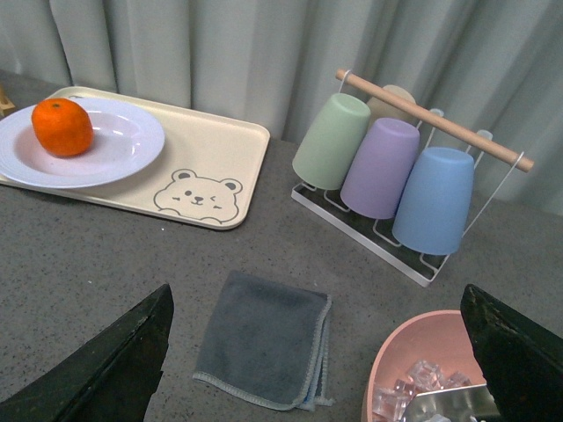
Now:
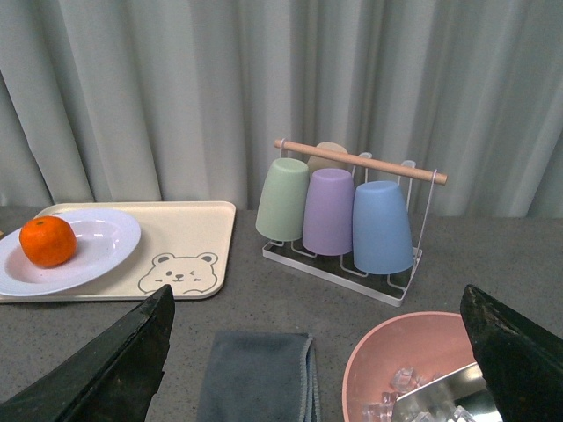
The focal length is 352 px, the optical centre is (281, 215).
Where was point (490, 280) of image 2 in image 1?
[526, 280]
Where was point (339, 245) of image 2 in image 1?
[382, 208]
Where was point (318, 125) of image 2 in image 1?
[385, 62]
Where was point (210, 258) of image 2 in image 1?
[234, 186]
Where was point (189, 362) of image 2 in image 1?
[197, 296]
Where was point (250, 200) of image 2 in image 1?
[286, 129]
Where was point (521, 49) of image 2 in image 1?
out of view
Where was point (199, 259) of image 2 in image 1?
[222, 185]
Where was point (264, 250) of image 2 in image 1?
[294, 190]
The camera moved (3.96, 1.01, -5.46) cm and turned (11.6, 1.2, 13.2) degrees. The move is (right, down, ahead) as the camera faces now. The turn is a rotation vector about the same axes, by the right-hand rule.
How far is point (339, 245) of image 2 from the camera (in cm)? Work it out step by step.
Match in image 1: (382, 208)
Lens distortion: small
With the camera's turn undone = (382, 208) rotated by (-11.6, -1.2, -13.2) degrees = (379, 257)
Disparity in x = 379 − 339 = 40 px
Pixels from centre = 379 − 281 = 98 px
Depth = (focal length × move right − pixels from centre × move ahead) / disparity = (352 × 3.96 − 98 × (-5.46)) / 40 = (1393.92 − (-535.08)) / 40 = 1929 / 40 = 48.2 cm
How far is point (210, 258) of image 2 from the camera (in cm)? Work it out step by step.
Match in image 1: (234, 186)
Lens distortion: small
With the camera's turn undone = (234, 186) rotated by (-11.6, -1.2, -13.2) degrees = (229, 269)
Disparity in x = 229 − 210 = 19 px
Pixels from centre = 229 − 281 = -52 px
Depth = (focal length × move right − pixels from centre × move ahead) / disparity = (352 × 3.96 − (-52) × (-5.46)) / 19 = (1393.92 − 283.92) / 19 = 1110 / 19 = 58.4 cm
